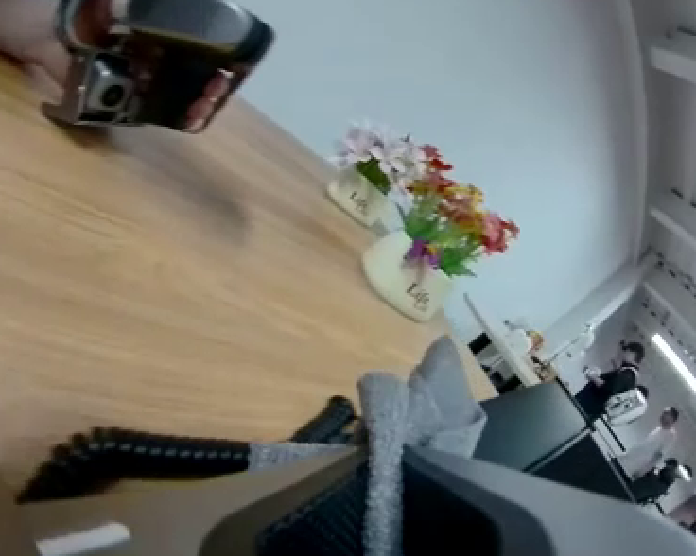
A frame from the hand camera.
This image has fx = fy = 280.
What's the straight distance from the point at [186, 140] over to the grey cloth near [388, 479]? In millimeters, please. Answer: 367 mm
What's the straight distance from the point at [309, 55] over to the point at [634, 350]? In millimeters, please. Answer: 3778 mm
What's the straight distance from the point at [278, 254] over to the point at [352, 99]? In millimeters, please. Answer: 1144 mm
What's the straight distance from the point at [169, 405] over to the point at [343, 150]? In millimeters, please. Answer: 510 mm
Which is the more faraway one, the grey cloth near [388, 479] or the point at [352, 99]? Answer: the point at [352, 99]
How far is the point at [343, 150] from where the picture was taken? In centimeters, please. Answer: 51.8 cm
